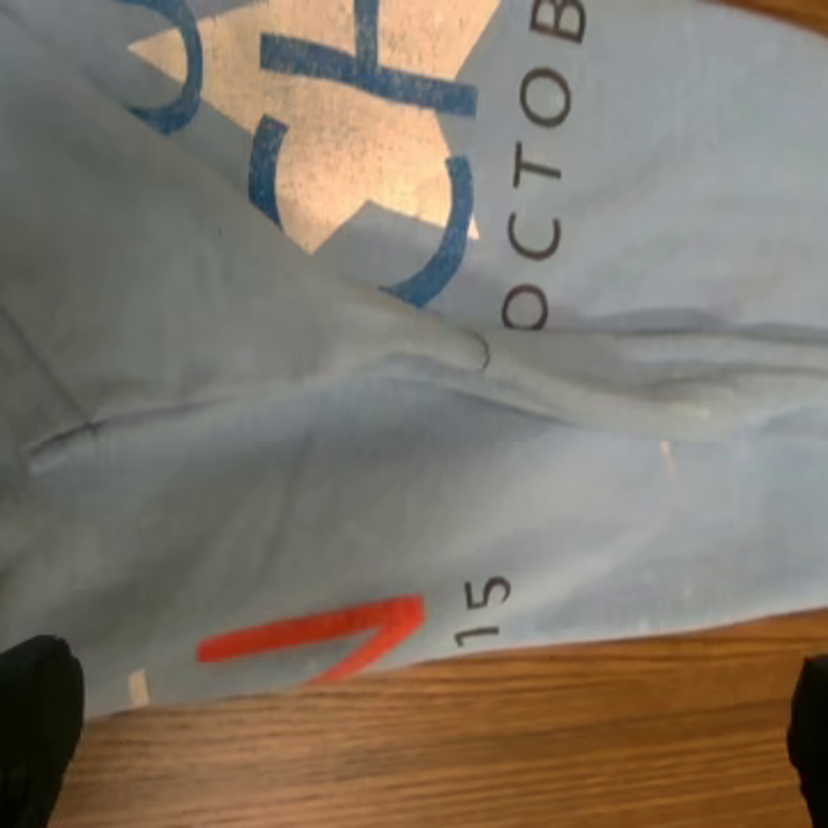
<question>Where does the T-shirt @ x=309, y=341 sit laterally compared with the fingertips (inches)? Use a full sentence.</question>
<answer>I need to move sideways to line up with the T-shirt @ x=309, y=341, and the move is 1.2 inches to the left.</answer>
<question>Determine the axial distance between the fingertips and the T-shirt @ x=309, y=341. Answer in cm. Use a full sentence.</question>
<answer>Measured along the approach axis, the fingertips are short of the T-shirt @ x=309, y=341 by 9.6 centimeters.</answer>
